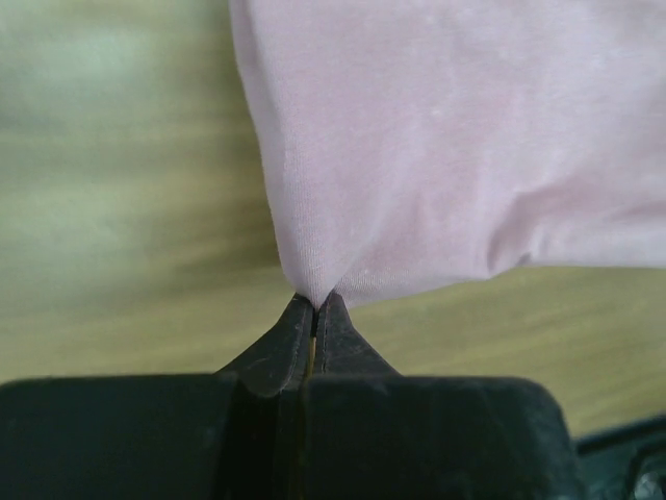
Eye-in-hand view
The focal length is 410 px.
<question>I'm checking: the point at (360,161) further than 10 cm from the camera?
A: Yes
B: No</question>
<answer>A</answer>
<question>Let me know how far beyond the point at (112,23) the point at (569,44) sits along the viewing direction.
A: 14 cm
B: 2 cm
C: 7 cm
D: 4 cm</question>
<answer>D</answer>
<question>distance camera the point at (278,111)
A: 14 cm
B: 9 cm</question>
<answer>A</answer>
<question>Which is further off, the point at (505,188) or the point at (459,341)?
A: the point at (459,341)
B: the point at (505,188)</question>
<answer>A</answer>
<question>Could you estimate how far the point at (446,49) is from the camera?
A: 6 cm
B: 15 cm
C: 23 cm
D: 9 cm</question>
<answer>B</answer>
